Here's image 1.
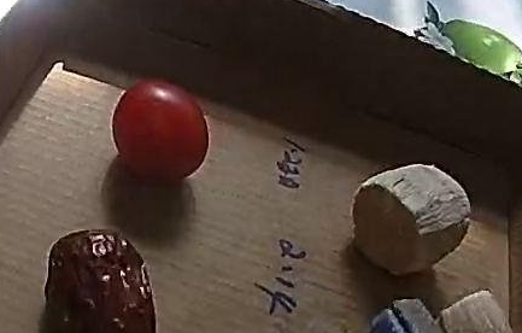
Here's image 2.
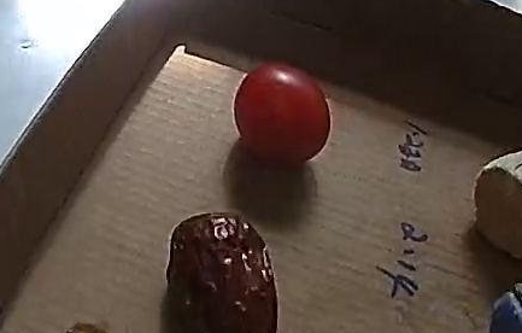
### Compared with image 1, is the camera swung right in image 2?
no

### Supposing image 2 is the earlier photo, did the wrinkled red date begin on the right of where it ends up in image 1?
yes

